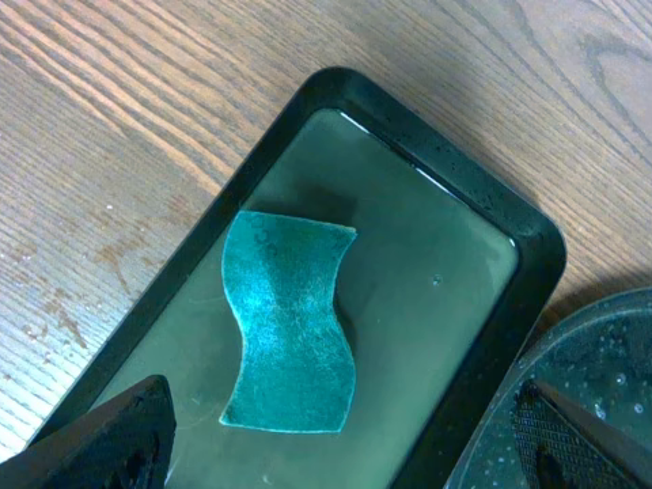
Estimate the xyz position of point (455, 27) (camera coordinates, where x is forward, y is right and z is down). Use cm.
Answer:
(30.6, 9.2, -15.3)

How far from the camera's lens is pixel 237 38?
280 mm

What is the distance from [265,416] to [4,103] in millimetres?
227

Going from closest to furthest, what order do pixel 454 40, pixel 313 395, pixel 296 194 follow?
pixel 313 395 → pixel 296 194 → pixel 454 40

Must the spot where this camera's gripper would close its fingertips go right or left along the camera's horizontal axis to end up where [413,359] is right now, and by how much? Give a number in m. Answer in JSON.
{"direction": "right", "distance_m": 0.052}

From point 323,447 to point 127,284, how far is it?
149 mm

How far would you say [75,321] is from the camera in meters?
0.25

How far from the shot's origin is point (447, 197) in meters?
0.29

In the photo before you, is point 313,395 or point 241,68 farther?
point 241,68

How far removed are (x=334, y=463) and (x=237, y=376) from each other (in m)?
0.08

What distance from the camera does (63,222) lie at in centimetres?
25.3

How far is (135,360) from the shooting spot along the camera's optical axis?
9.83 inches

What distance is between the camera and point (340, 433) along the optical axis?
264 millimetres

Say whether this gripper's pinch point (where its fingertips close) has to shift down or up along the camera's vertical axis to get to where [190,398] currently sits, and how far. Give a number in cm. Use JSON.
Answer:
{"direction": "down", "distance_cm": 5.4}

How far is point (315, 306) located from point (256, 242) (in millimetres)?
47

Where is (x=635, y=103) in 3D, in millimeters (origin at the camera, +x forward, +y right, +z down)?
(324, 236, -108)

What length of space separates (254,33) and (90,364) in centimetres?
21.4

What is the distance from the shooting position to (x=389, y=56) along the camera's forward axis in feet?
0.97

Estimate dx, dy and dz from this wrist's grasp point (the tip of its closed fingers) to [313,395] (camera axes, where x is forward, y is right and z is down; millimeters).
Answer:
(140, -10, 47)

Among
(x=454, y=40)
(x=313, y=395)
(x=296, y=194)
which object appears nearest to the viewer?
(x=313, y=395)

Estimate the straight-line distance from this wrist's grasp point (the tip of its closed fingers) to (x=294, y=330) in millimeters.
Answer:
143

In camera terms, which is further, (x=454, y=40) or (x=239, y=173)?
(x=454, y=40)

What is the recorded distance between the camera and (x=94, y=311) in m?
0.25

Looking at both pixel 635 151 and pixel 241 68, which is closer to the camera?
pixel 241 68

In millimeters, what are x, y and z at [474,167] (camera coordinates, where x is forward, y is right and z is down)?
(259, 89, -46)

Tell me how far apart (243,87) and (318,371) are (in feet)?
0.58

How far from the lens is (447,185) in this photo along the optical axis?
288mm
